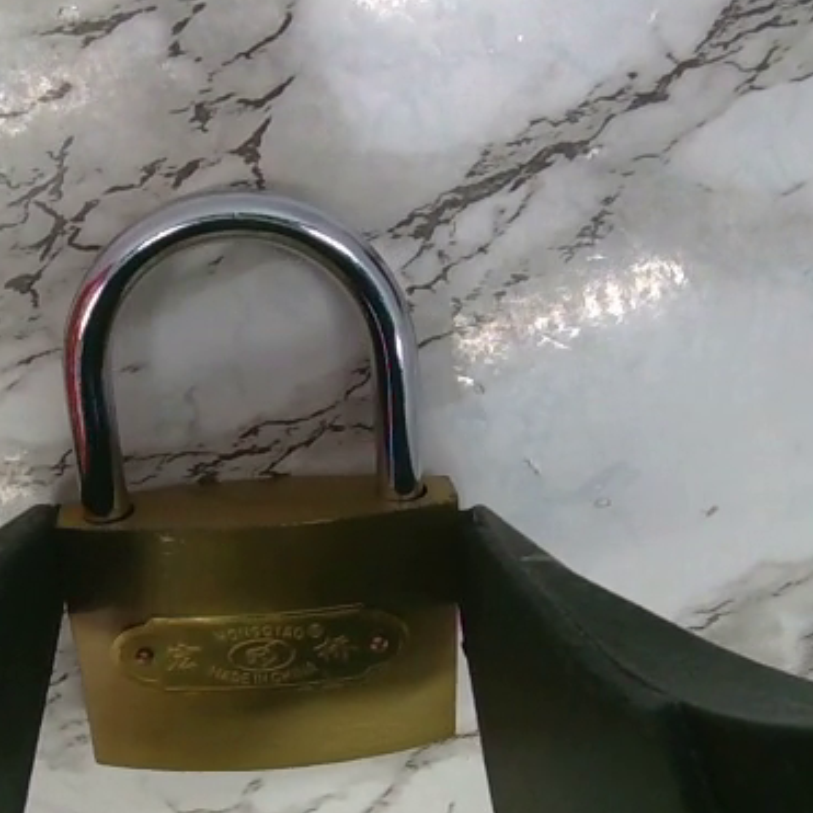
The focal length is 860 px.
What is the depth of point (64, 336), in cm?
14.0
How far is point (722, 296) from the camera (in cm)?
14.3
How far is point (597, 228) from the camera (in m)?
0.138
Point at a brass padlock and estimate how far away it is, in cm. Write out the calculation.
Position in the image: (264, 623)
Endpoints: (226, 193), (283, 765)
Span in pixels = sqrt((283 - 226)**2 + (765 - 193)**2) = 575 px
True span ~ 9.7 cm
Distance = focal length * true span / span in pixels = 860 * 9.7 / 575 = 14.5 cm
